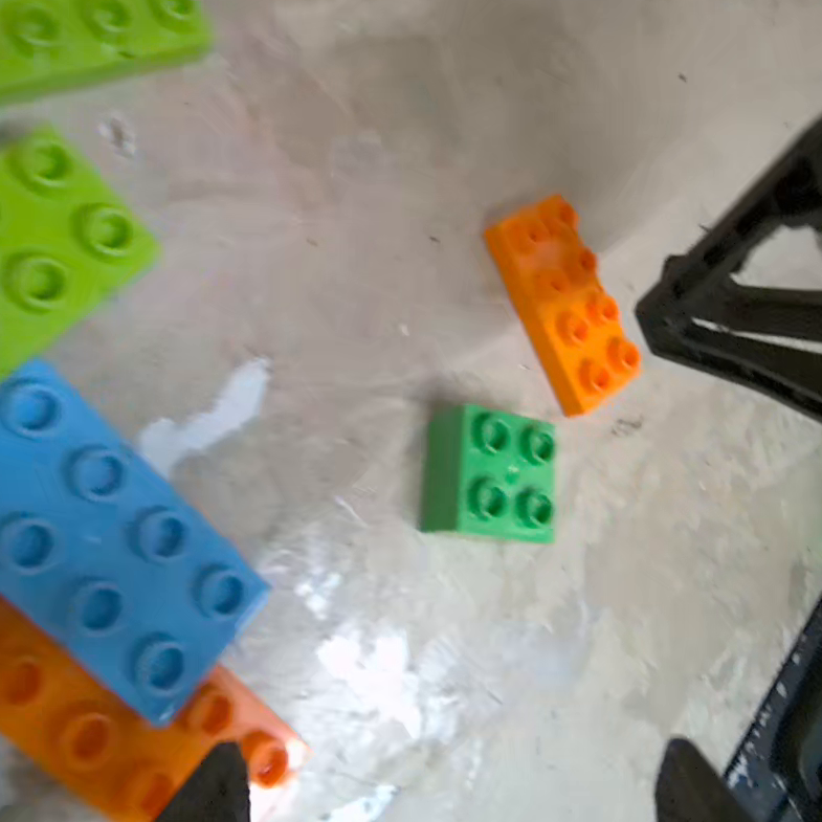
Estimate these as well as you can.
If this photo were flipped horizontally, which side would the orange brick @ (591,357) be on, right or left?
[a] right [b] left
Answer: b
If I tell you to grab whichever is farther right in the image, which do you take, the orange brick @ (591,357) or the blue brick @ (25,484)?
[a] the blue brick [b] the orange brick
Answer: b
